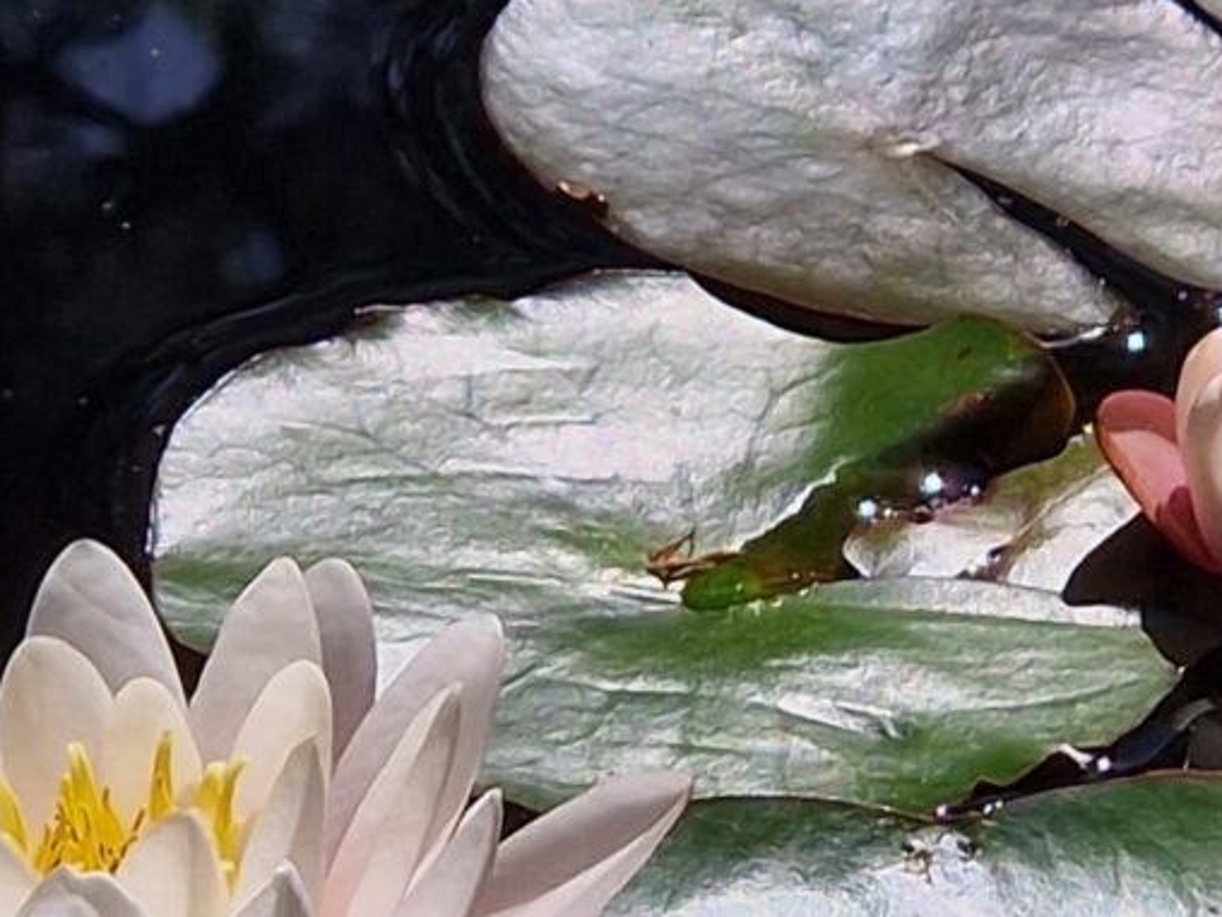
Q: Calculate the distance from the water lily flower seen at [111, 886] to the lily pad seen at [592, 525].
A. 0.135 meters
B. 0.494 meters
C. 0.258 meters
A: A. 0.135 meters
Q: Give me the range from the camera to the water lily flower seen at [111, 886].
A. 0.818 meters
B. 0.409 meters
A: B. 0.409 meters
